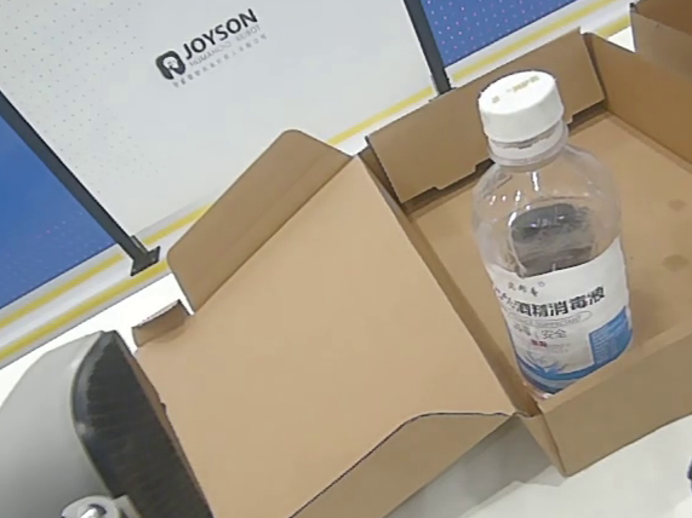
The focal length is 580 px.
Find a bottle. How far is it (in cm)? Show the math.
Location: (549, 207)
Endpoints: (479, 250), (619, 206)
Span in pixels = √((619 - 479)² + (250 - 206)²) = 147 px
True span ≈ 6.1 cm
Depth = focal length · true span / span in pixels = 580 · 6.1 / 147 = 24.1 cm
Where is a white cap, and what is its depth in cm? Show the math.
Location: (521, 109)
Endpoints: (510, 76), (535, 155)
Span in pixels = √((535 - 510)² + (155 - 76)²) = 83 px
True span ≈ 3.2 cm
Depth = focal length · true span / span in pixels = 580 · 3.2 / 83 = 22.4 cm
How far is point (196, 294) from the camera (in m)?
0.513
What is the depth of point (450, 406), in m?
0.288
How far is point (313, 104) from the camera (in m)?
2.369
